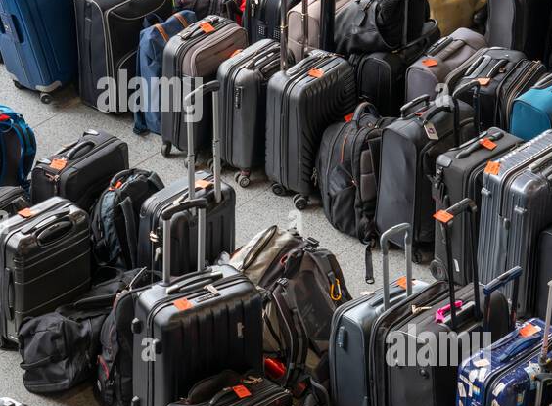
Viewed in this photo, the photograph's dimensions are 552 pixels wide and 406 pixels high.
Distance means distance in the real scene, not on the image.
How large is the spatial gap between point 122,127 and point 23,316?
1.93 m

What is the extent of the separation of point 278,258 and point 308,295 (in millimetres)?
191

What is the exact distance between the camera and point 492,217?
8916 millimetres

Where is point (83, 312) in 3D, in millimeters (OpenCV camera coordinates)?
(-783, 447, 8751)

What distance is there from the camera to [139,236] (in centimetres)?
894

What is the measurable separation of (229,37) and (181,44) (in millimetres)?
233

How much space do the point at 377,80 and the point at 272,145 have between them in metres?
0.57

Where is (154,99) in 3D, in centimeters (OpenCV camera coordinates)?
(-58, -50, 1027)

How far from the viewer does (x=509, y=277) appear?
8107mm

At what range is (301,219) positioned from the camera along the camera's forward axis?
387 inches

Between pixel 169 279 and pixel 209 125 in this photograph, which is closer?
pixel 169 279

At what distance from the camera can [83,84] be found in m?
10.6

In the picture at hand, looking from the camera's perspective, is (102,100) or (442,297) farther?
(102,100)

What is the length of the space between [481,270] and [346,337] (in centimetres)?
108

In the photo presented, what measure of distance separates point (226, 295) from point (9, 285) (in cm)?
113

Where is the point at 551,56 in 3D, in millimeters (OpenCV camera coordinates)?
(1347, -720, 10612)

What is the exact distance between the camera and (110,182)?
366 inches

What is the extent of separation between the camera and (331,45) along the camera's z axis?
10.1 meters

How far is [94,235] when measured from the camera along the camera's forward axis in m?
9.13

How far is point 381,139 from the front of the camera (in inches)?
373

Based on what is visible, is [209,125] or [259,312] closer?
[259,312]
